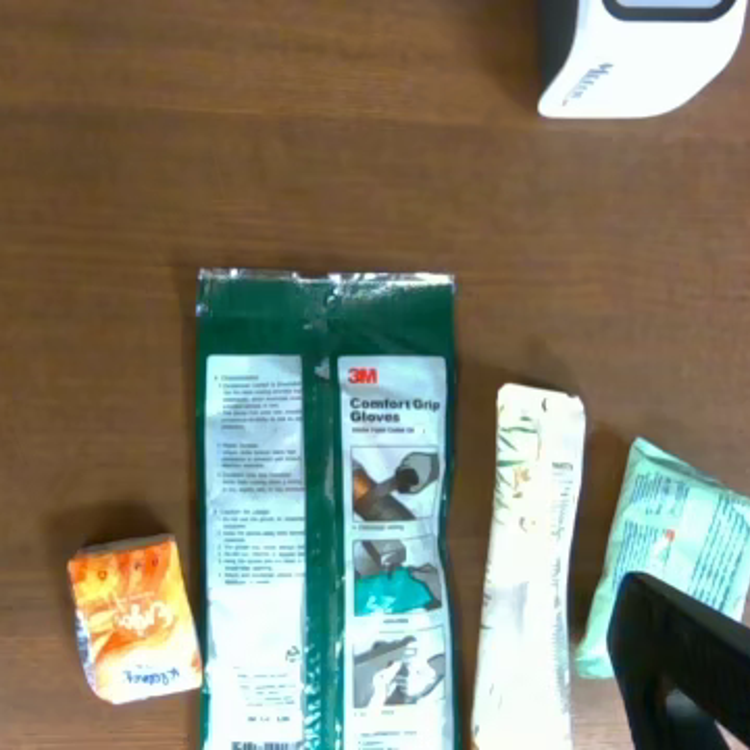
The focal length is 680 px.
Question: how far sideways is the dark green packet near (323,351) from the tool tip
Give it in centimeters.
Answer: right 2.3 centimeters

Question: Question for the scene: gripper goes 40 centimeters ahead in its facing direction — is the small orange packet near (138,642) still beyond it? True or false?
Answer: false

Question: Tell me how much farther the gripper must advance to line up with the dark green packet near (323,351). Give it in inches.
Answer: 10.3 inches

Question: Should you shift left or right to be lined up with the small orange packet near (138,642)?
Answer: left

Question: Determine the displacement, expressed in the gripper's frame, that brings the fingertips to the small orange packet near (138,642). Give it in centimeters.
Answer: left 6.9 centimeters, then down 18.8 centimeters, then forward 16.6 centimeters

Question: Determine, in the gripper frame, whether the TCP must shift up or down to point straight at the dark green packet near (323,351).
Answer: down

